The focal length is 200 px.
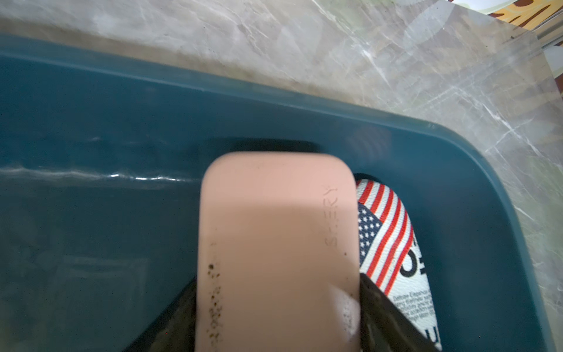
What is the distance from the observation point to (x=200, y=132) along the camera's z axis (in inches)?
3.48

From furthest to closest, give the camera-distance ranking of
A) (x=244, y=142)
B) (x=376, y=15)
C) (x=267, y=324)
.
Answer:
(x=376, y=15)
(x=244, y=142)
(x=267, y=324)

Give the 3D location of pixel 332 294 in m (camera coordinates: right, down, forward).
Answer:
(0.021, 0.044, 0.077)

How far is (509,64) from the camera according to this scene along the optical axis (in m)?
0.288

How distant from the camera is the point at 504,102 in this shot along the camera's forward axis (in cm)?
26.1

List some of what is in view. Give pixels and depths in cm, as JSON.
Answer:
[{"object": "pink case", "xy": [274, 228], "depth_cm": 7.8}]

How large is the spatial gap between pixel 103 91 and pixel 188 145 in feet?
0.117

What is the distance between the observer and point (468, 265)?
0.382 ft

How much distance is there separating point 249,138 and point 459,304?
0.154 meters

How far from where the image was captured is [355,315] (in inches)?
3.04

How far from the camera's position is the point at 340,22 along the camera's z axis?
0.205 metres

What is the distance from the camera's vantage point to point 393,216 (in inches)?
4.94

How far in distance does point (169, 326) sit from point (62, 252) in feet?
0.262

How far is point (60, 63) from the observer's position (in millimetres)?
59

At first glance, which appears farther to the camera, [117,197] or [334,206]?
[117,197]

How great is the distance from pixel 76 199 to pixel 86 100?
0.063m

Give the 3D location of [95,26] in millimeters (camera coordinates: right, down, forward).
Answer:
(-126, -95, 135)

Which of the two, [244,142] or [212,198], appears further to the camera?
[244,142]
